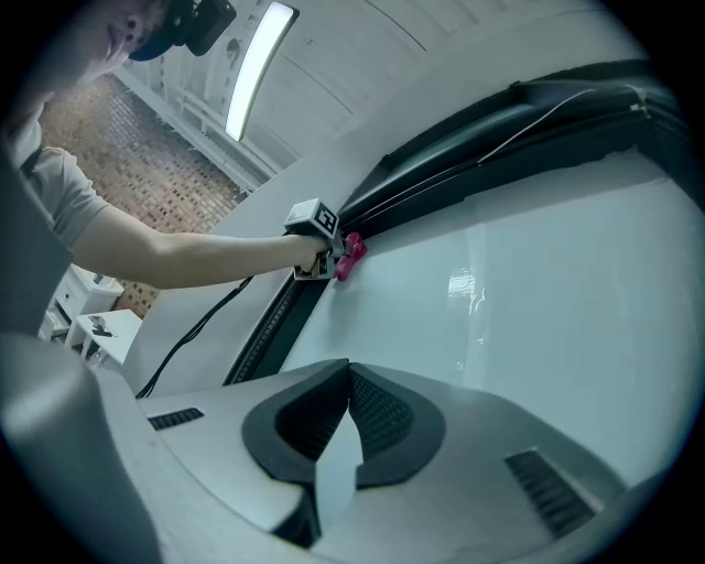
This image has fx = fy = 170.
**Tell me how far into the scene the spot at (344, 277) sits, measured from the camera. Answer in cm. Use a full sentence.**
The estimated depth of the spot at (344, 277) from the camera is 43.1 centimeters.

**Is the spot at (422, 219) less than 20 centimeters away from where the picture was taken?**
no

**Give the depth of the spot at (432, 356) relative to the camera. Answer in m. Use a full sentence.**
From the viewpoint of this photo, the spot at (432, 356) is 0.168 meters away.

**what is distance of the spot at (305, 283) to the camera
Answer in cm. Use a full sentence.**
The distance between the lens and the spot at (305, 283) is 46.4 centimeters.

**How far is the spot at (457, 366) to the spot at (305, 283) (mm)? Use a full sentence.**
The actual distance between the spot at (457, 366) and the spot at (305, 283) is close to 407 millimeters.

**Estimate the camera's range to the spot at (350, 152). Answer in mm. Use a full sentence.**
From the viewpoint of this photo, the spot at (350, 152) is 807 millimeters away.

